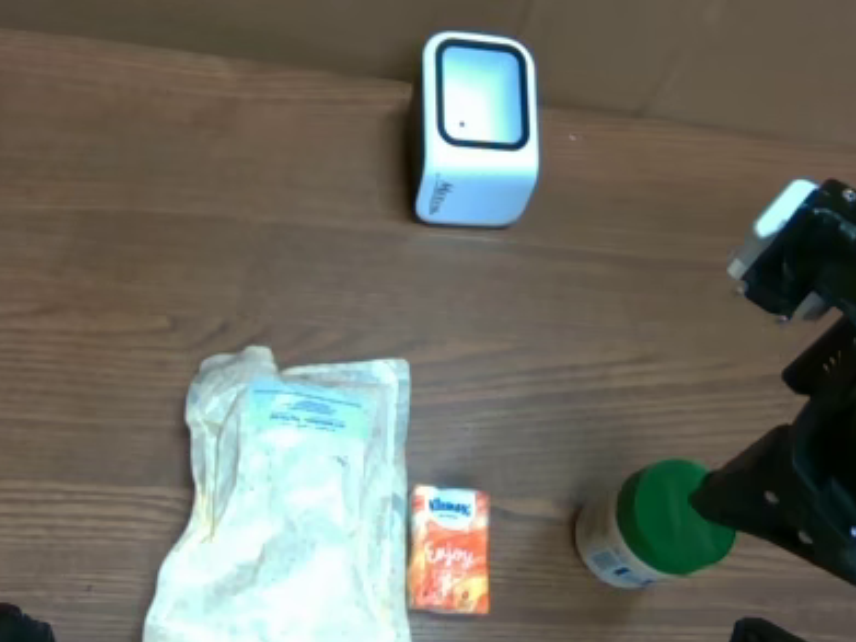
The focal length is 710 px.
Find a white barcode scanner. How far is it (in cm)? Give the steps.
Location: (476, 88)
Edges: (412, 129), (537, 129)
Apparent size = 537 - 412 = 125 px
True size ≈ 9.4 cm
Distance = focal length * true size / apparent size = 710 * 9.4 / 125 = 53.4 cm
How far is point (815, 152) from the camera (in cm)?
69.4
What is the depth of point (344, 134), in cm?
58.8
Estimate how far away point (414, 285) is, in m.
0.54
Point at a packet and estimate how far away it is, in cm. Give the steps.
Location: (447, 577)
Edges: (448, 489), (448, 612)
Apparent size = 612 - 489 = 123 px
True size ≈ 7.4 cm
Distance = focal length * true size / apparent size = 710 * 7.4 / 123 = 42.7 cm
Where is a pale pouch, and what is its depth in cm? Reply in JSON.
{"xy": [276, 634], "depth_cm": 40.3}
